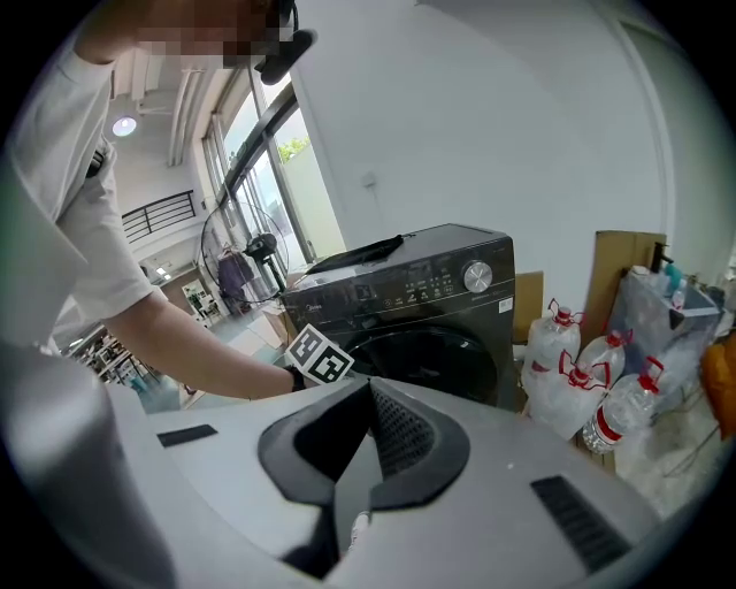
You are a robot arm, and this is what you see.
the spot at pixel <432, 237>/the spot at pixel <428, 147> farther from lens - The spot at pixel <428, 147>
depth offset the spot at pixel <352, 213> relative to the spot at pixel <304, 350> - 1.005 m
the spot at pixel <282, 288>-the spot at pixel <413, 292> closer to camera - The spot at pixel <413, 292>
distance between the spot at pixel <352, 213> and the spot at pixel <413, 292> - 1.107 m
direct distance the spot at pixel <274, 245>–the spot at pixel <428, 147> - 1.161 m
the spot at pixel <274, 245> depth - 1.109 m
